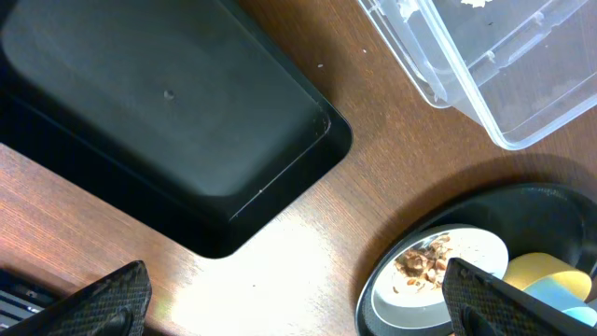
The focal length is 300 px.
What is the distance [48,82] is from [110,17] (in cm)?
7.7

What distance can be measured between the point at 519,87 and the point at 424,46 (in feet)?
0.27

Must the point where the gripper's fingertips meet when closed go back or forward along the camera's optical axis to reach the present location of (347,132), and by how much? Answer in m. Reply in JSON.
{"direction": "forward", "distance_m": 0.178}

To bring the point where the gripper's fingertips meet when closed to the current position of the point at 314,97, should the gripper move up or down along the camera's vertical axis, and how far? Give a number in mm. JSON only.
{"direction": "up", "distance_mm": 98}

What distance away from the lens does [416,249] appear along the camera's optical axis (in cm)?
37.1

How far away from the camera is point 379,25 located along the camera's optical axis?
0.25 m

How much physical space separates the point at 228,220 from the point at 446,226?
25.5 centimetres

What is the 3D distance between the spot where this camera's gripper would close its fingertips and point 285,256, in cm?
27.9

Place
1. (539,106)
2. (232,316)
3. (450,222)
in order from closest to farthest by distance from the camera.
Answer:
(539,106) → (450,222) → (232,316)

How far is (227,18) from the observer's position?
0.777 feet

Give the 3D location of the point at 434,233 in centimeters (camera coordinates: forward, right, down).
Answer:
(35.3, 15.7, 7.6)

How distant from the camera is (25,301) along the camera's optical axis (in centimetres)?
32.5

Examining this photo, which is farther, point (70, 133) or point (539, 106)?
point (70, 133)

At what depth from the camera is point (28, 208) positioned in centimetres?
28.9

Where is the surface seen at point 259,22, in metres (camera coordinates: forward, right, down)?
(0.242, -0.032, -0.117)

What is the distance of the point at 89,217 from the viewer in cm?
30.2

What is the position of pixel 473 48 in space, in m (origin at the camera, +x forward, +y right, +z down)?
(0.272, 0.158, -0.110)

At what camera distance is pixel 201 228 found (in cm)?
31.9

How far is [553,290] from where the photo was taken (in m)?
0.37

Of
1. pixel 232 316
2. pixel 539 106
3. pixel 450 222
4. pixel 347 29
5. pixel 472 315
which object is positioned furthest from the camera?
pixel 232 316

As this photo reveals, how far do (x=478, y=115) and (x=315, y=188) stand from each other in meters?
0.17

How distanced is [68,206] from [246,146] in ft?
0.61

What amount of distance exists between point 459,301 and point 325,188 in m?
0.24

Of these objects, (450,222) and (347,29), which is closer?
(347,29)

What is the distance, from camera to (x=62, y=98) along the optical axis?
0.25 m

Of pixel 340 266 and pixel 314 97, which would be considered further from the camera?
pixel 340 266

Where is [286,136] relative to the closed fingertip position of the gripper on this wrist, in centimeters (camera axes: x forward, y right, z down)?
(19.7, -1.1, -6.5)
